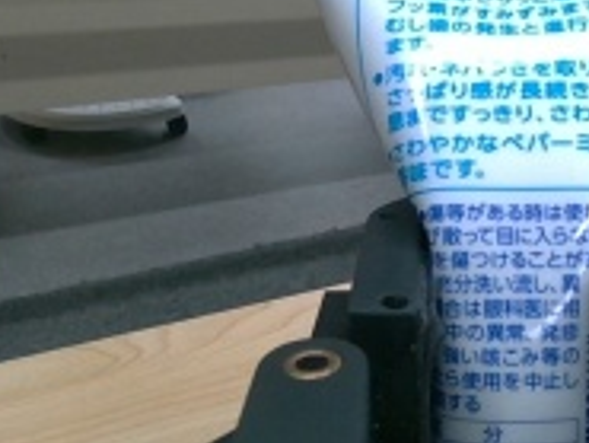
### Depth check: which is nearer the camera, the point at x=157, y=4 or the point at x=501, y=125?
the point at x=501, y=125

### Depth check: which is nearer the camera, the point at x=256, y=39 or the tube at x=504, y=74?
the tube at x=504, y=74

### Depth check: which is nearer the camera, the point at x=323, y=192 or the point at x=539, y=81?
the point at x=539, y=81

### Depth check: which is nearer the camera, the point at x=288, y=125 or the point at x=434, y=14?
the point at x=434, y=14

